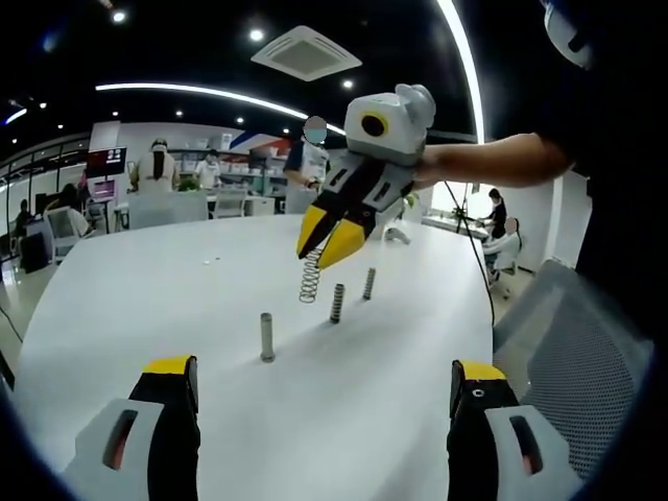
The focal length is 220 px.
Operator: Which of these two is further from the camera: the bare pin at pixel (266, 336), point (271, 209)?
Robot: Point (271, 209)
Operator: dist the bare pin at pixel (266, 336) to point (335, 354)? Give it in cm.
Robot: 8.6 centimetres
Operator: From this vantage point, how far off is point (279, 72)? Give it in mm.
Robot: 2605 millimetres
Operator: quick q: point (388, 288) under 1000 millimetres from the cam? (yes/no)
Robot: Yes
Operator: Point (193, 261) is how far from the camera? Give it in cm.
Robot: 46.4 centimetres
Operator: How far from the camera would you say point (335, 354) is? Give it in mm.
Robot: 244 millimetres
